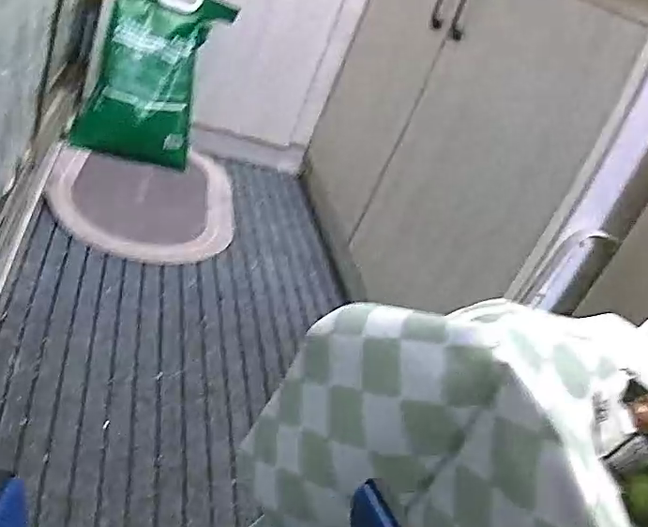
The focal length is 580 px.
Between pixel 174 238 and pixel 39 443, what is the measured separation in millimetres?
531

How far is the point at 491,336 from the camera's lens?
258mm

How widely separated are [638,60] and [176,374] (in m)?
0.72

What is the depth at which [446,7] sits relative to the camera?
0.95 meters

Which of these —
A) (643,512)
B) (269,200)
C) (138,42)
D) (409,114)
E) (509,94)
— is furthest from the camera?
(269,200)

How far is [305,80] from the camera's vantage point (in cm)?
138.7

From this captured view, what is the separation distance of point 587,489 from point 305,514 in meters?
0.20

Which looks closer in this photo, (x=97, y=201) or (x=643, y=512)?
(x=643, y=512)

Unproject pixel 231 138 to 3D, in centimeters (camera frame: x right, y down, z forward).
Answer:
(-22.6, -32.1, 143.6)

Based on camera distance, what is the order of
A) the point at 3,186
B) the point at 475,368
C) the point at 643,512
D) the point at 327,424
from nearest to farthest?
the point at 643,512, the point at 475,368, the point at 327,424, the point at 3,186

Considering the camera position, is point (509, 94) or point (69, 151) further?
point (69, 151)

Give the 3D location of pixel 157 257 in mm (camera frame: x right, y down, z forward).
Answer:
(-288, -13, 973)

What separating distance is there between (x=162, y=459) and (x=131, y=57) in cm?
88.0

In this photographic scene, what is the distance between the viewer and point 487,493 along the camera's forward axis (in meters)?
0.23

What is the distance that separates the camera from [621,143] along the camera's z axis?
1.938ft

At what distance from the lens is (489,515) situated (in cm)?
23.0

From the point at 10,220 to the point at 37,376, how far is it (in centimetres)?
23.6

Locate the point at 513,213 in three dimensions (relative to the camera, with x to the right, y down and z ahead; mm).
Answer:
(247, -68, 718)

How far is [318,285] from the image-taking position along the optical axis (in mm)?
1130

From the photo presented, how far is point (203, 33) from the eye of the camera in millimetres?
1227

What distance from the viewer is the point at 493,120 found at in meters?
0.79

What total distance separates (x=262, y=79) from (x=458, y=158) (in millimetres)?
677

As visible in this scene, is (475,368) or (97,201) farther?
(97,201)
